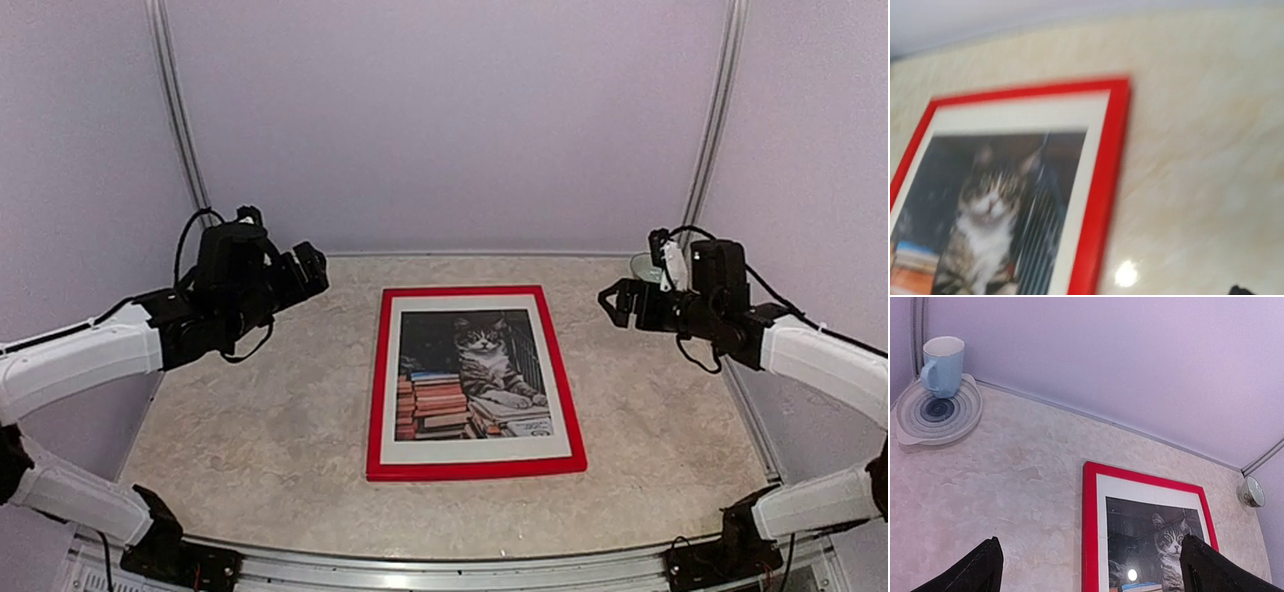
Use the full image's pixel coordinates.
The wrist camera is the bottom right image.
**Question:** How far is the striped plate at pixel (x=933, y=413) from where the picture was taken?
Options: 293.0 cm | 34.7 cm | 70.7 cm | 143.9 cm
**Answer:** 34.7 cm

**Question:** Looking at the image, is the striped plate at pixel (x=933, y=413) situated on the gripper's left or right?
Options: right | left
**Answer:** left

